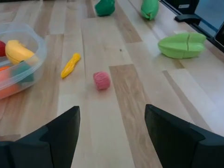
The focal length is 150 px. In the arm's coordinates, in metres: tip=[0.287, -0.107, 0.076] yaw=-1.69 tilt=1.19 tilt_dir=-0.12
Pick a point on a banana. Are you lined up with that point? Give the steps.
Banana: pixel (19, 51)
Where the gripper would land if lowered vertically: (106, 162)
Offset right in the picture ≈ -0.147 m
Offset up in the picture ≈ 0.164 m
Picture right, in the arm's axes = (cos(yaw), sin(yaw)) = (cos(-1.69), sin(-1.69)) = (-0.119, -0.993)
Picture up, in the arm's axes = (-sin(yaw), cos(yaw)) = (0.993, -0.119)
Move = offset right × picture right + offset up × picture up = -0.147 × (-0.119, -0.993) + 0.164 × (0.993, -0.119) = (0.180, 0.126) m
Target = tip + move = (0.287, -0.107) + (0.180, 0.126) = (0.467, 0.019) m
Distance to move = √(0.180² + 0.126²) = 0.220 m
Lined up (within 0.02 m)? 0.220 ≥ 0.02, so no
